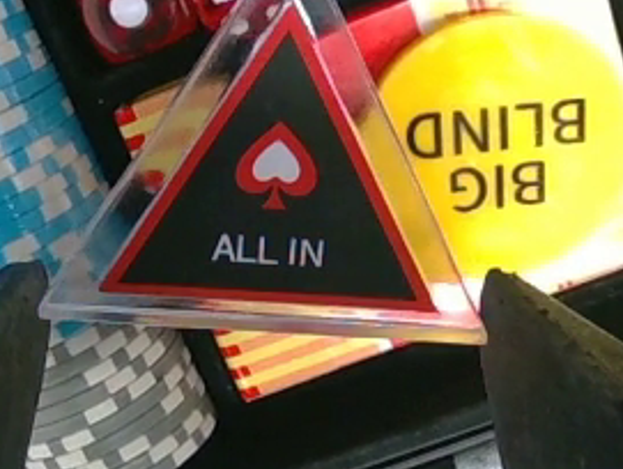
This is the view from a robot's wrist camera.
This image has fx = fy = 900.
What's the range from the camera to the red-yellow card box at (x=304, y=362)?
0.18 m

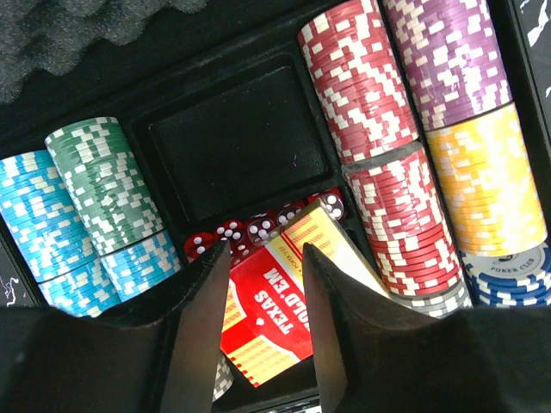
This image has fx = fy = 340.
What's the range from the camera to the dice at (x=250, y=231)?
0.19 m

